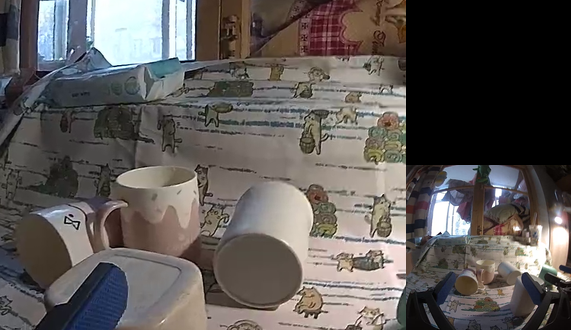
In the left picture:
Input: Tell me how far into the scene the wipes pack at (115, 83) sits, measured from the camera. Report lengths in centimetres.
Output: The wipes pack at (115, 83) sits about 52.0 cm away.
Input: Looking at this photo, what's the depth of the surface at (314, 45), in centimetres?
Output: The camera is 57.1 cm from the surface at (314, 45).
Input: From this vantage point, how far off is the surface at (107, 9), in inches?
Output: Roughly 73.5 in.
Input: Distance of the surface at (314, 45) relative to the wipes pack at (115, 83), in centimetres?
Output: It's about 33.1 cm.
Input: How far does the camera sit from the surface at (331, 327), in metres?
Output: It's roughly 0.252 m from the lens.
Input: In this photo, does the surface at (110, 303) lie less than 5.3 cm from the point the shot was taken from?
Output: No.
